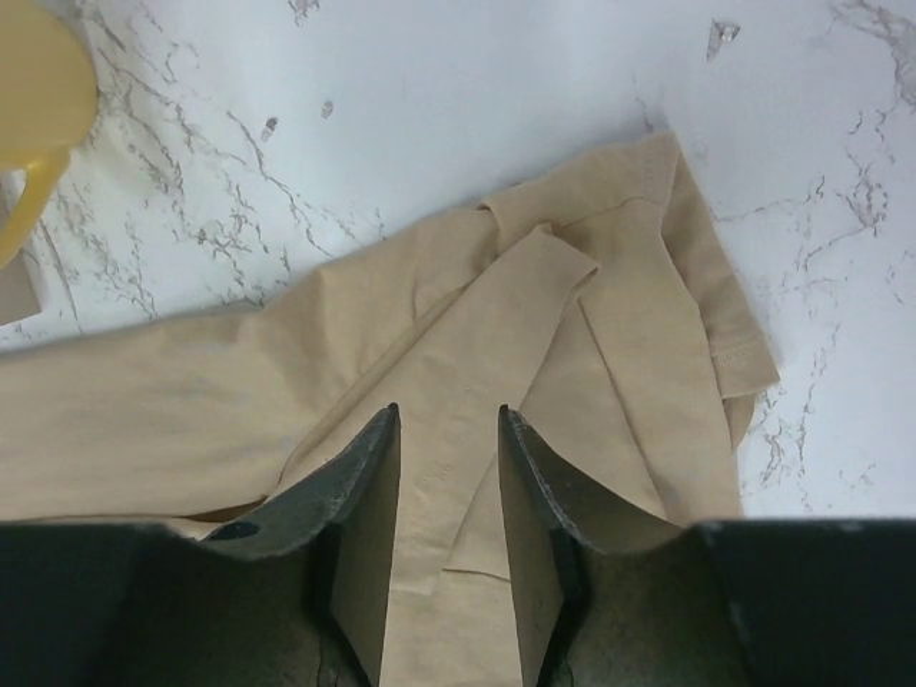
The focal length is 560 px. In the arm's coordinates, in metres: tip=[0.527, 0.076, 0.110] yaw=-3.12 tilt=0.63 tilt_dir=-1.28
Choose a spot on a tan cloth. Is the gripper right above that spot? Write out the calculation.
Tan cloth: pixel (577, 301)
Going straight down, the gripper lands at: (482, 356)
Offset right in the image ≈ 0.034 m
Offset up in the image ≈ 0.019 m
Image right, in the arm's axes = (cos(yaw), sin(yaw)) = (cos(-3.12), sin(-3.12)) = (-1.000, -0.022)
Image up, in the arm's axes = (-sin(yaw), cos(yaw)) = (0.022, -1.000)
Move = offset right × image right + offset up × image up = 0.034 × (-1.000, -0.022) + 0.019 × (0.022, -1.000) = (-0.034, -0.020) m
New position = tip + move = (0.527, 0.076) + (-0.034, -0.020) = (0.493, 0.056) m
Length of the move = √((-0.034)² + (-0.020)²) = 0.039 m
Lined up (within 0.02 m)? 0.039 ≥ 0.02, so no
